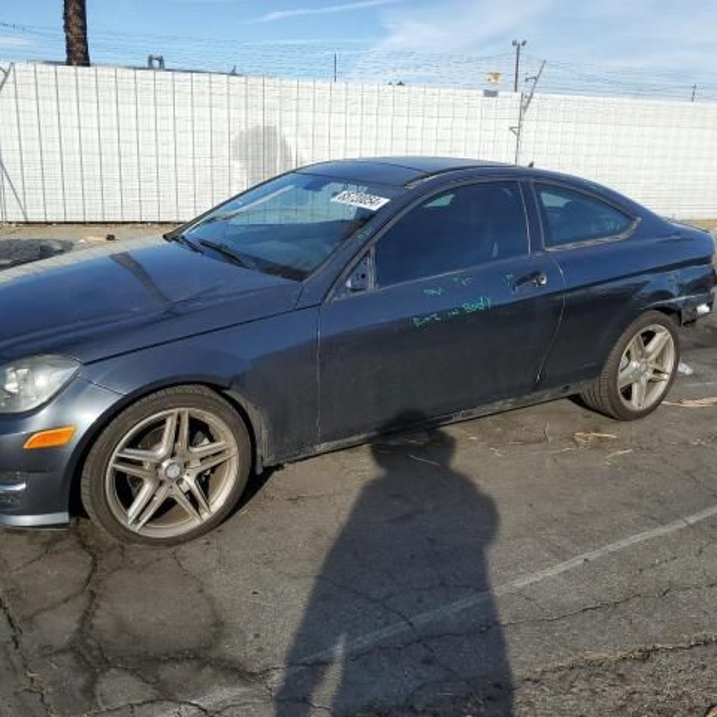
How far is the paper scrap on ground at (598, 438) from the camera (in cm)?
494.1
